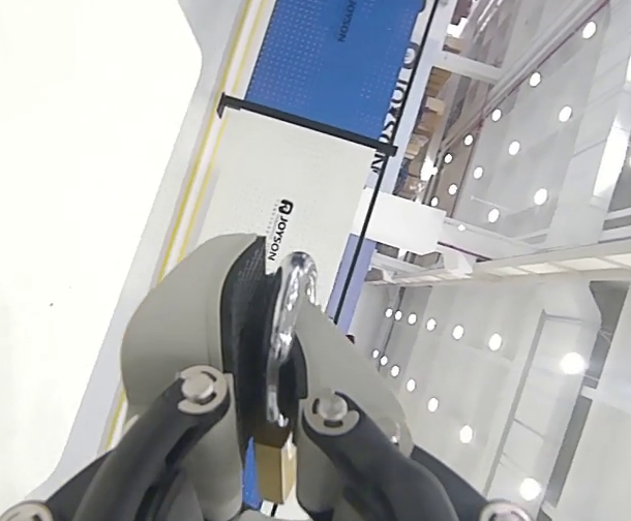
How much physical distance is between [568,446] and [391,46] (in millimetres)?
3769

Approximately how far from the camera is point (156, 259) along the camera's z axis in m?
3.000

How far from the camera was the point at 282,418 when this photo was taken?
113 millimetres

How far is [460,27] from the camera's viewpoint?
570.8 cm

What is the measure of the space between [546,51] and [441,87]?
126.0 cm

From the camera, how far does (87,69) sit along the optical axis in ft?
1.265

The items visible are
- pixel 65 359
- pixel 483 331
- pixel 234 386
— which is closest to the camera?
pixel 234 386

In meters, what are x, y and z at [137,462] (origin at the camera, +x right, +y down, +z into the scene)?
(-0.029, 0.032, 0.076)

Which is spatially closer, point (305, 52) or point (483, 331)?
point (305, 52)

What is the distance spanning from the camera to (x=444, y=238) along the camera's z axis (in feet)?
18.011

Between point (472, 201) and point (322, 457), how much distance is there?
6.569m

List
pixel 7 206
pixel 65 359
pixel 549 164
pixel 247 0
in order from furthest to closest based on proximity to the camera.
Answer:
1. pixel 549 164
2. pixel 247 0
3. pixel 65 359
4. pixel 7 206

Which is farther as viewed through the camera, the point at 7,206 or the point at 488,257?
the point at 488,257

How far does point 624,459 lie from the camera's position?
157.49 inches

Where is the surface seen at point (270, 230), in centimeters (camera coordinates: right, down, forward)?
(-28.5, -19.2, 315.0)

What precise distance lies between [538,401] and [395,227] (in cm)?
223.6

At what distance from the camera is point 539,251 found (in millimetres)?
5247

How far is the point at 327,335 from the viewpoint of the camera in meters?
0.115

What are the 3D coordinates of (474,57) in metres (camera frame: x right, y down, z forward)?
(1.845, -2.365, 6.008)

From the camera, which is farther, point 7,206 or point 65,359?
point 65,359

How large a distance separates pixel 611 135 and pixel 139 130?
509.5 cm

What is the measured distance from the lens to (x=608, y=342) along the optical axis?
179.79 inches

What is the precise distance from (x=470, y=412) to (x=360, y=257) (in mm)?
3220
